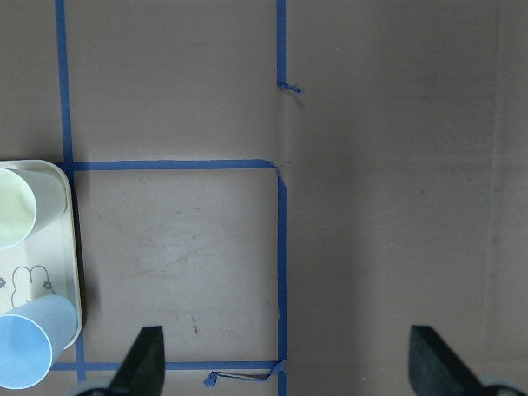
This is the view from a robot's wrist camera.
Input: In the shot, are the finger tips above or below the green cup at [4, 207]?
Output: below
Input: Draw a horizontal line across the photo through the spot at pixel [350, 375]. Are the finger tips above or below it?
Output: above
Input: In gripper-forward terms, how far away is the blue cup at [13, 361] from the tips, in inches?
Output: 9.7 in
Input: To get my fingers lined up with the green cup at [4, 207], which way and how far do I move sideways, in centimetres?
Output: 30.5 cm to the left
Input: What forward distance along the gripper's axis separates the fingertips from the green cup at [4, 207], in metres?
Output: 0.297 m
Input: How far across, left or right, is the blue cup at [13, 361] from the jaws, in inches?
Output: 10.8 in to the left
